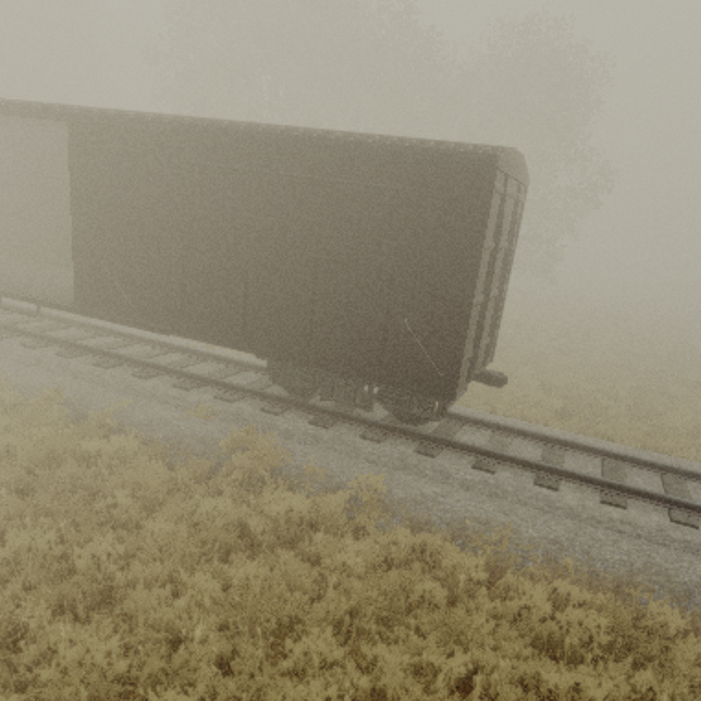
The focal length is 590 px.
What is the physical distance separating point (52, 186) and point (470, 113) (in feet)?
80.9

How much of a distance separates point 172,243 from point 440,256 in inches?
196

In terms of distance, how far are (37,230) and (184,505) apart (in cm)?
1222

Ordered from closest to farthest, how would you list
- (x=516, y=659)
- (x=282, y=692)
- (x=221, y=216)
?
(x=282, y=692)
(x=516, y=659)
(x=221, y=216)

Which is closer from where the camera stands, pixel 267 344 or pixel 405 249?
pixel 405 249

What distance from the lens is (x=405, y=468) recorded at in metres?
9.66

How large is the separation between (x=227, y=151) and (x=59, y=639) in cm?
777

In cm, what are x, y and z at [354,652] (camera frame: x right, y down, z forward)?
(5, 328, 604)

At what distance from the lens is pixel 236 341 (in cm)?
1088

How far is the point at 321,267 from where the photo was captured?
996 centimetres

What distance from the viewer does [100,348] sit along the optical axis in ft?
43.4

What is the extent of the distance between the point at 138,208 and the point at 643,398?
14.0 metres

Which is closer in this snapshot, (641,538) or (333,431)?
(641,538)

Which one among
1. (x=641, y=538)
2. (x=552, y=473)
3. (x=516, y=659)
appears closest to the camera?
(x=516, y=659)

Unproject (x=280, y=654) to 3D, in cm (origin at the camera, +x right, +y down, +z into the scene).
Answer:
(-73, 322, 592)

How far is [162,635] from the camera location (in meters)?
5.77

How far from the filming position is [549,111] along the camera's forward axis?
29.6 meters

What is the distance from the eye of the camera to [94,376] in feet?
40.3

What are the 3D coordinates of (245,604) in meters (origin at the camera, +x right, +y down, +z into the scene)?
(-1.12, 2.73, 6.07)

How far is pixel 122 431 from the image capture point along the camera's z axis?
10.4 meters

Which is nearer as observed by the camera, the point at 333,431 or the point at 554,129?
the point at 333,431

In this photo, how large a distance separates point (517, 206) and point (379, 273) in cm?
315

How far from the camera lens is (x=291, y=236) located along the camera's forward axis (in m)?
10.1
